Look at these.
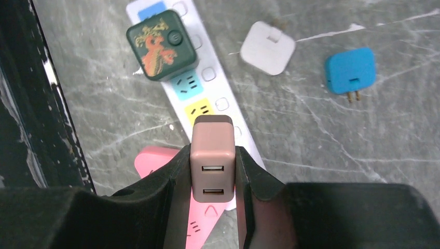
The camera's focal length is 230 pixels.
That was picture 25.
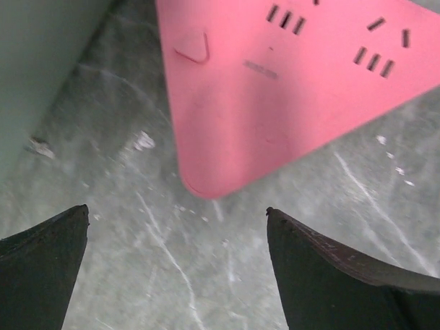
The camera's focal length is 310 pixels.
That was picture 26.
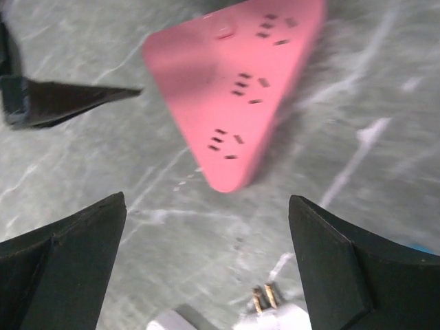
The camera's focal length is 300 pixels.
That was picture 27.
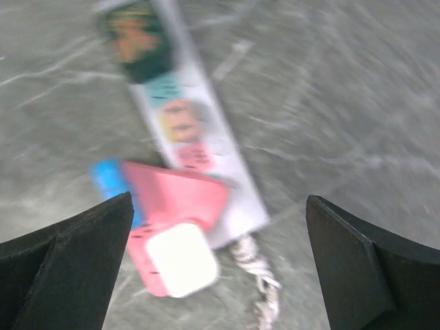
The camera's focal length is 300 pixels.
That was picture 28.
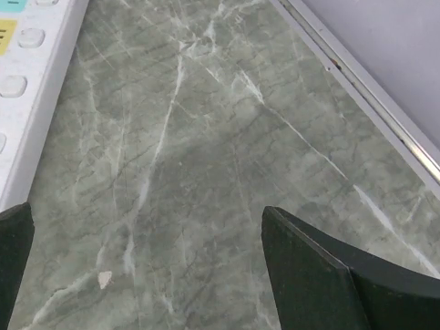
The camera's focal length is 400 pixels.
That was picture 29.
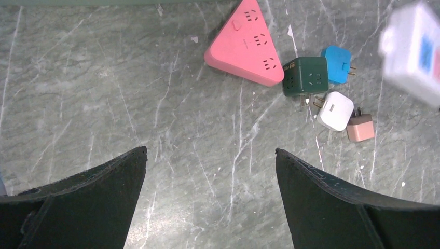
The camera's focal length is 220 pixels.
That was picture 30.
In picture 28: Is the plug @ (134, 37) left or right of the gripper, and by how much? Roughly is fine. I need to move sideways to line up with the plug @ (134, 37), and the move is 0.08 m to the left.
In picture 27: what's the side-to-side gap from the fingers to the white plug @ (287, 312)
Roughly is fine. The lateral move that lines the hand up with the white plug @ (287, 312) is 0.05 m to the right.
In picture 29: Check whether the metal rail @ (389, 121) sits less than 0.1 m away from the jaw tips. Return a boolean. false
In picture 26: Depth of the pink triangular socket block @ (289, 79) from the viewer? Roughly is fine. Measured from the camera, the pink triangular socket block @ (289, 79) is 0.14 m away.
